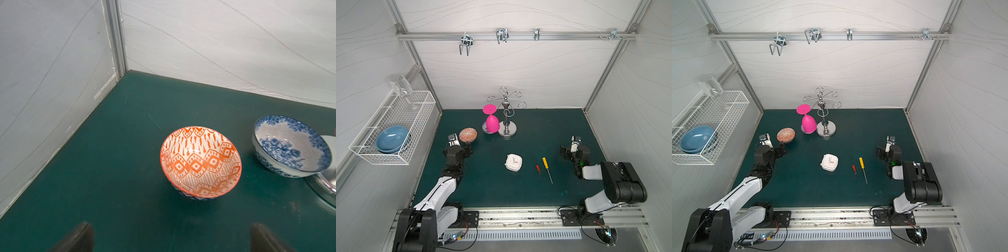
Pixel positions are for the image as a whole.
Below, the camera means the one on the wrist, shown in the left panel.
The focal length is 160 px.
the blue-and-white bowl at (291, 146) side-to-side offset relative to the gripper ... 21.4 cm right
the orange patterned bowl at (200, 163) L-R distance from jaws ... 4.7 cm right
the orange patterned bowl at (200, 163) forward separation from the gripper tips along the approach axis ... 15.9 cm
fingertip plane to the blue-and-white bowl at (291, 146) ... 19.4 cm
